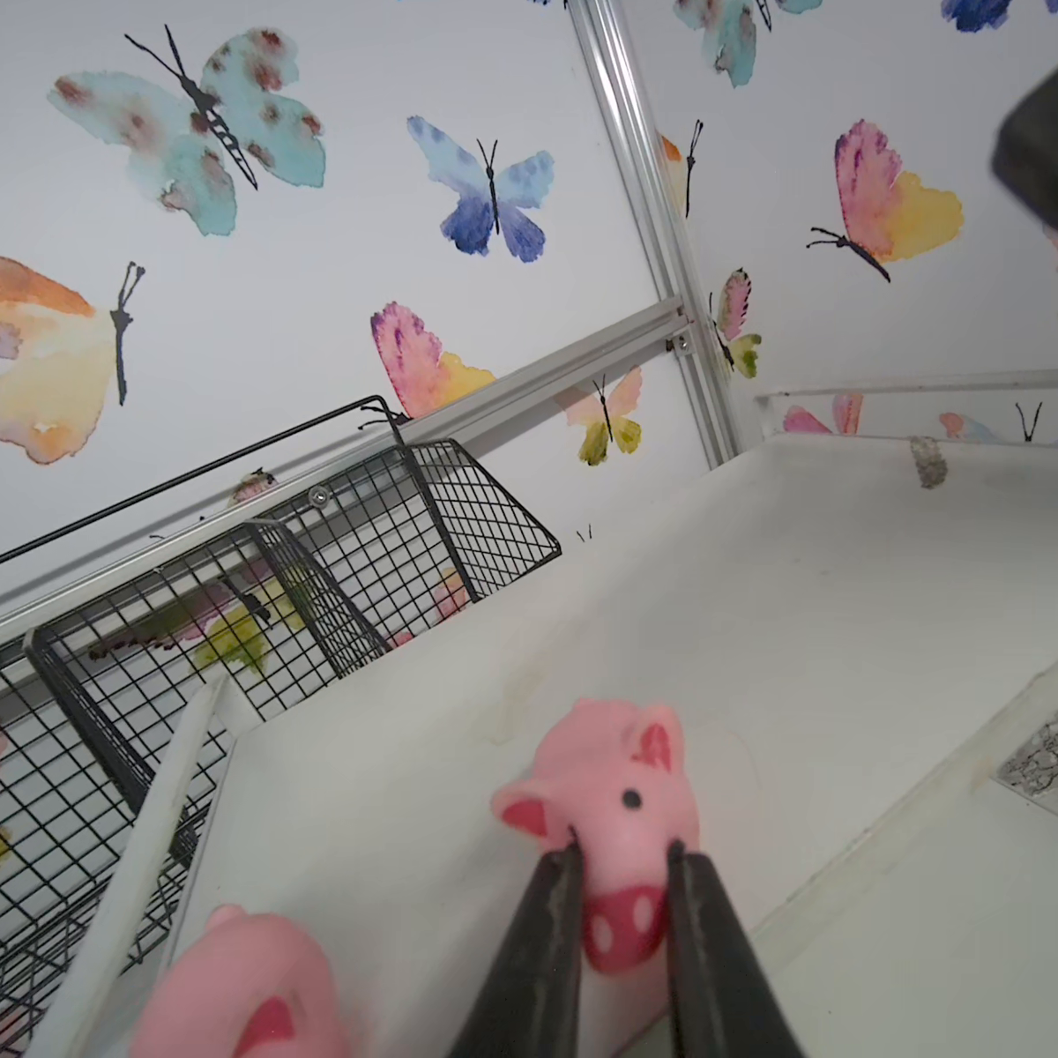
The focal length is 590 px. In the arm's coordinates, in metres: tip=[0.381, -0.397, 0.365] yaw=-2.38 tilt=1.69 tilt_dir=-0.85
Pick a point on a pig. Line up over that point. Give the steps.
Pig: pixel (613, 786)
Going straight down, the gripper lands at: (617, 875)
Offset right in the image ~ 0.003 m
Offset up in the image ~ 0.005 m
Image right, in the arm's axes = (cos(yaw), sin(yaw)) = (cos(-2.38), sin(-2.38)) = (-0.724, -0.690)
Image up, in the arm's axes = (-sin(yaw), cos(yaw)) = (0.690, -0.724)
Move = offset right * image right + offset up * image up = 0.003 * (-0.724, -0.690) + 0.005 * (0.690, -0.724) = (0.001, -0.006) m
Goal = tip + move = (0.381, -0.397) + (0.001, -0.006) = (0.382, -0.403) m
Length of the move = sqrt(0.001**2 + (-0.006)**2) = 0.006 m
Lined up before moving (within 0.02 m)? 0.006 < 0.02, so yes
